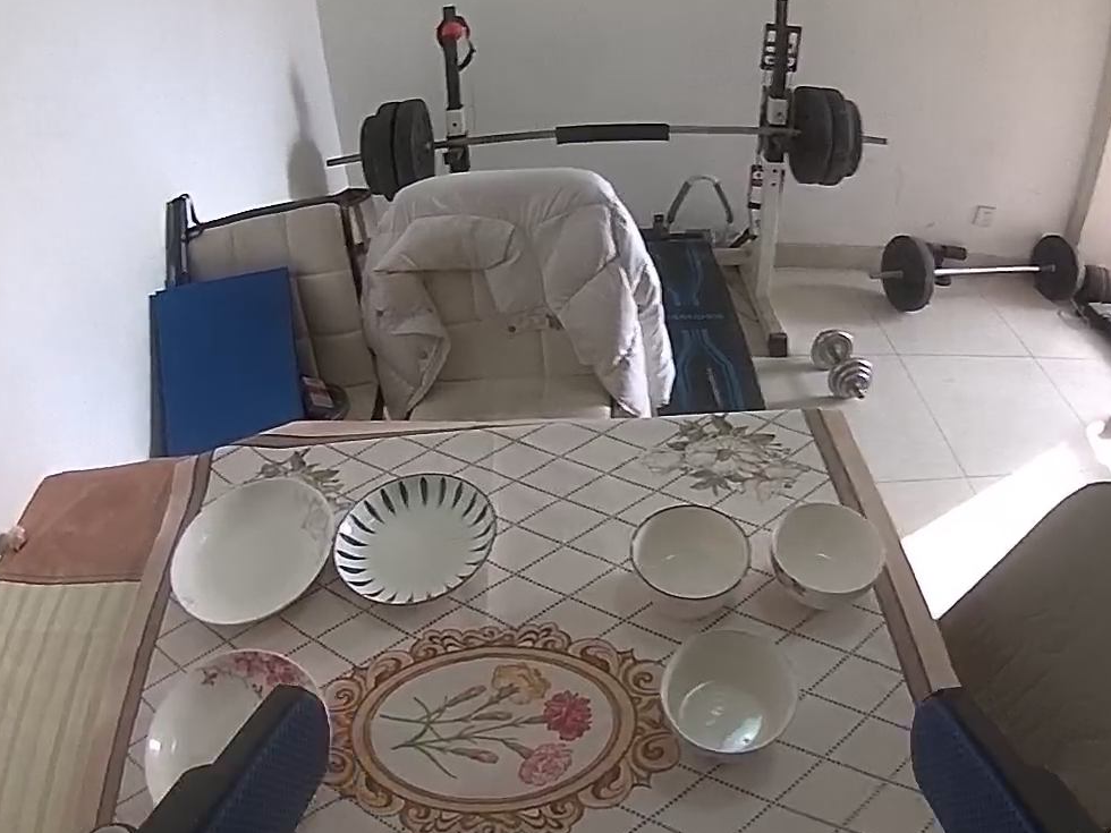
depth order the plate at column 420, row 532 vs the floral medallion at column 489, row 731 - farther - The plate
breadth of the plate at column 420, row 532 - 0.182 m
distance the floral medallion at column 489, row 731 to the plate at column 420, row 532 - 0.256 m
